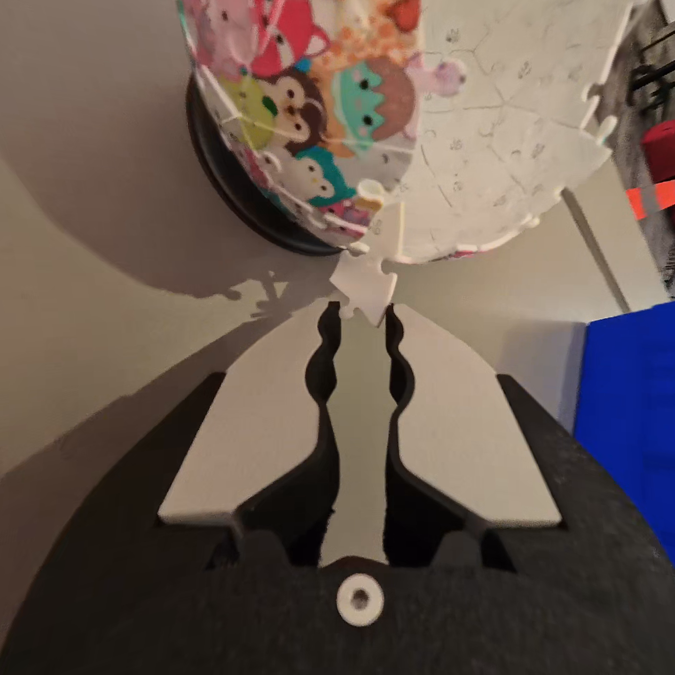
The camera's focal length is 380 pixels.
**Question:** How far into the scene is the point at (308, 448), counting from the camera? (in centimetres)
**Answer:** The depth is 7.4 centimetres.

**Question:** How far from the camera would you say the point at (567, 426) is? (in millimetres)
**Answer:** 294 millimetres or so.

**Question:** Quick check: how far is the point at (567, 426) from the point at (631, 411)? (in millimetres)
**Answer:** Roughly 46 millimetres.

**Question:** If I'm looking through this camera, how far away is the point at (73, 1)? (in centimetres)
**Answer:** Looks like 12.2 centimetres.

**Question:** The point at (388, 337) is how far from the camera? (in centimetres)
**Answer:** It's about 11.9 centimetres away.

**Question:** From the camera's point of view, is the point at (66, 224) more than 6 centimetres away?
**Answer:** Yep.

